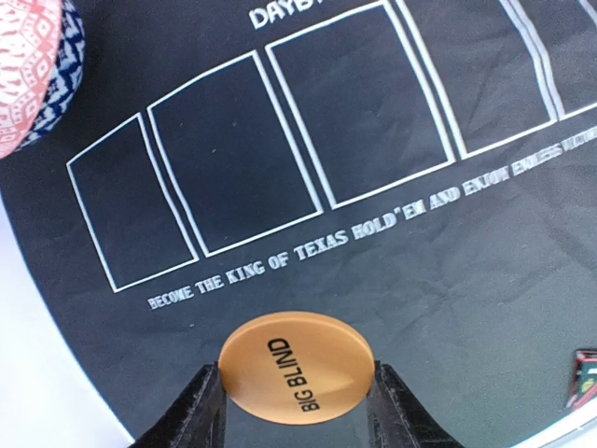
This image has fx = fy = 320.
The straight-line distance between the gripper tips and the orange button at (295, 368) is 11 mm.
